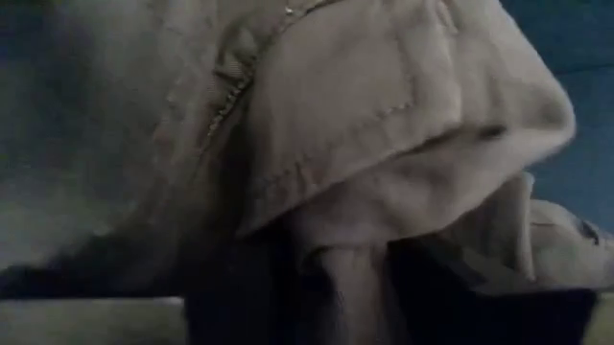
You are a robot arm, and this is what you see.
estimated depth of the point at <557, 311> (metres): 0.040
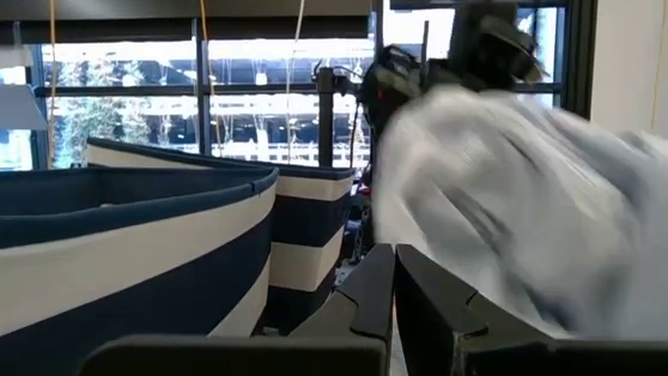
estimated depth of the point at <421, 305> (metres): 0.072
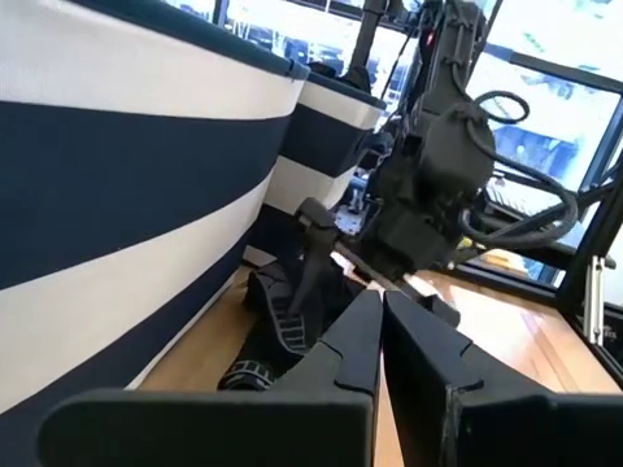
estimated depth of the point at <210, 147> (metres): 0.231
